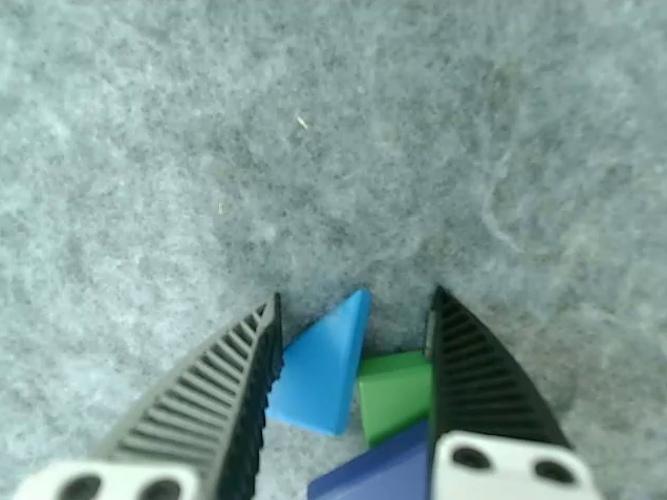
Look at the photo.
camera depth of the point at <314, 83> - 10.0 centimeters.
the light blue triangle seen at <323, 366> vs the point at <513, 412> farther - The light blue triangle seen at <323, 366>.
est. distance the light blue triangle seen at <323, 366> to the point at <659, 368> - 8.7 centimeters.
depth to the point at <659, 368> - 12.2 centimeters.
